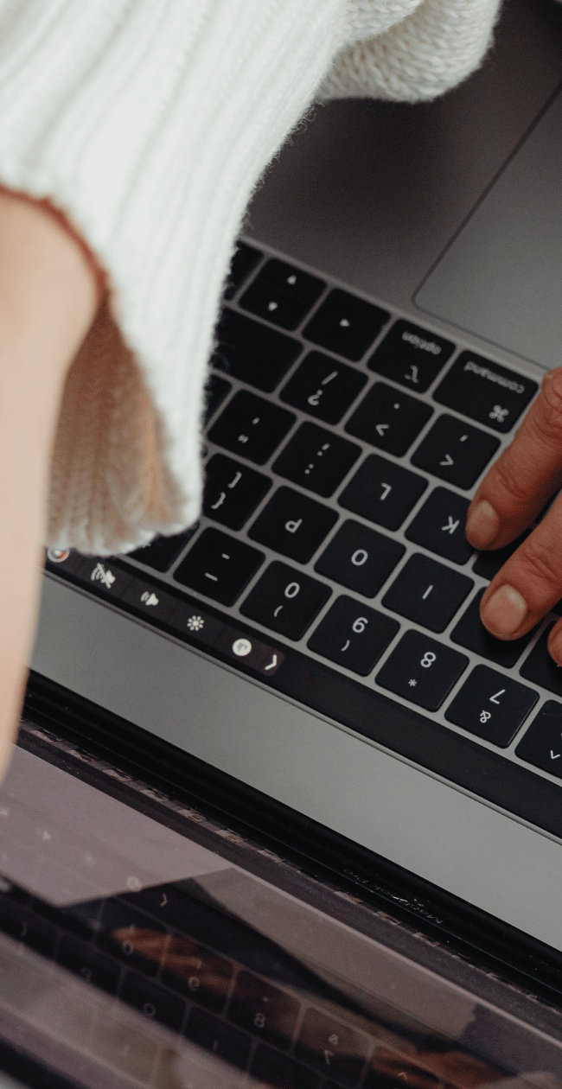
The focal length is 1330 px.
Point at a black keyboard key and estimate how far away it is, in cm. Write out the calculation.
Pixel: (486, 391)
Edge pixels: (443, 378), (527, 404)
Apparent size = √((527 − 443)² + (404 − 378)²) = 88 px
Physical size ≈ 2.2 cm
Distance = focal length × physical size / apparent size = 1330 × 2.2 / 88 = 33.3 cm
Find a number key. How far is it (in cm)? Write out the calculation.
Pixel: (422, 670)
Edge pixels: (380, 671), (465, 668)
Apparent size = √((465 − 380)² + (671 − 668)²) = 85 px
Physical size ≈ 2.0 cm
Distance = focal length × physical size / apparent size = 1330 × 2.0 / 85 = 31.3 cm
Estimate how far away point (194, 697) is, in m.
0.312
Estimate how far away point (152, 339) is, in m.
0.211
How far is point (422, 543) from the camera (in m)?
0.321
